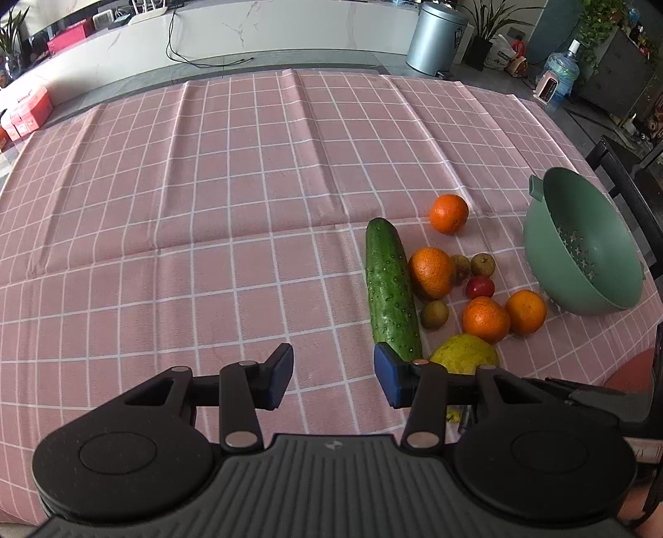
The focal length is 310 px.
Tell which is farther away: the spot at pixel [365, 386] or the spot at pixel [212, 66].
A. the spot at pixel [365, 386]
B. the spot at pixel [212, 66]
B
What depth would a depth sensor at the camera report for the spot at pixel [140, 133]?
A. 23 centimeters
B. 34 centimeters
B
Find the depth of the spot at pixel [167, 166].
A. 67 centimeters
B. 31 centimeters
B
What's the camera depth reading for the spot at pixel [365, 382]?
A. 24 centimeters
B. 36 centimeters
A
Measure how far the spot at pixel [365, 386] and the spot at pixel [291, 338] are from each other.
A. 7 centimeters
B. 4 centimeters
A
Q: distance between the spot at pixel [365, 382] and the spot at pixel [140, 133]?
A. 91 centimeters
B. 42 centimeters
B
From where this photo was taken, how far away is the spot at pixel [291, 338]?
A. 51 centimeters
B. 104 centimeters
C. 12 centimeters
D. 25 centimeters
D
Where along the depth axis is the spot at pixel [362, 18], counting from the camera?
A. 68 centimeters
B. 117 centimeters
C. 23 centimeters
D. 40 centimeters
B
